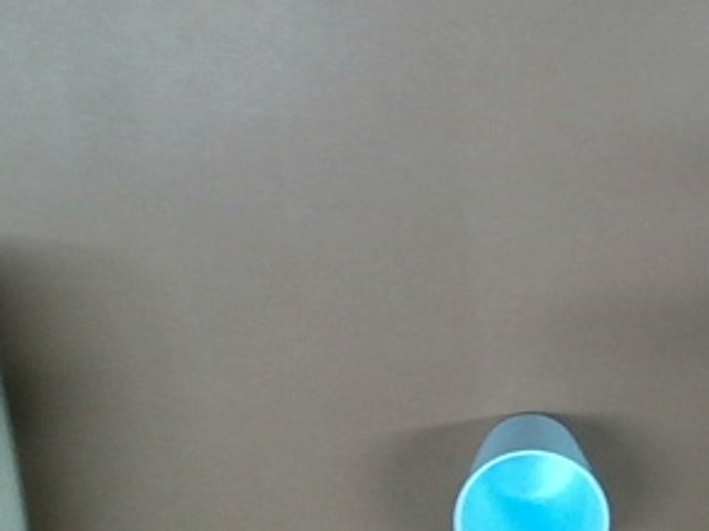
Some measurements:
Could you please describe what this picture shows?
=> The picture shows a cup with a bright blue inside and a darker outside near the bottom right of a plain greyish-brown surface, with part of a pale grey-green object at the lower left edge.
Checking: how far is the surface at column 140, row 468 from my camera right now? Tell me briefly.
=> 58.1cm.
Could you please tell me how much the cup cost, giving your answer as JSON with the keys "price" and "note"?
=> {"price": null, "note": "The price of the cup can't be told from the photo."}
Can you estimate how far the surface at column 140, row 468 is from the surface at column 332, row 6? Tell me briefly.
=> 29.3cm or so.
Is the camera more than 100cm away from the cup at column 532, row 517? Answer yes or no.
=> No
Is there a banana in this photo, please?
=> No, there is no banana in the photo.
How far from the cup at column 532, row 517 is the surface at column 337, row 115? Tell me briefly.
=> About 25.2cm, straight-line.
